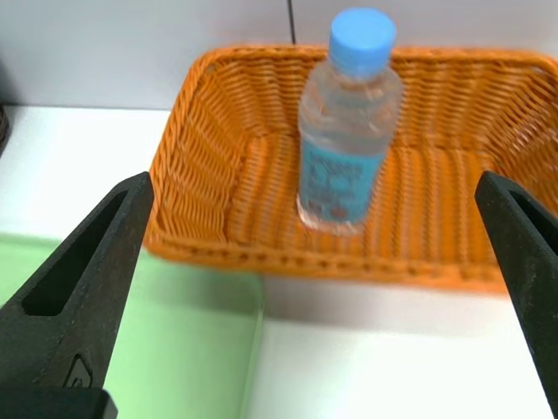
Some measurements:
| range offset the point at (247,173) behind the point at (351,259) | 6 in. |
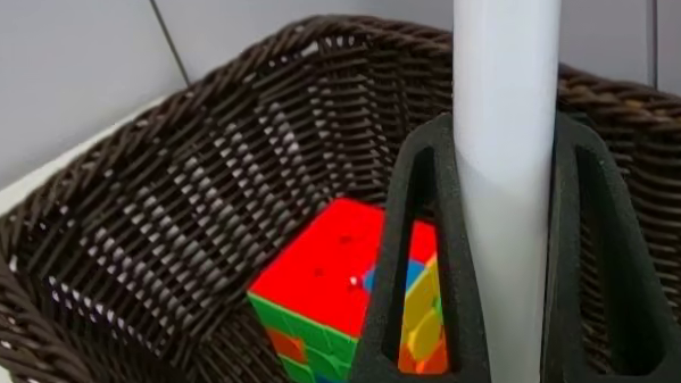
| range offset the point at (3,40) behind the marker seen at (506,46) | 16 in. |
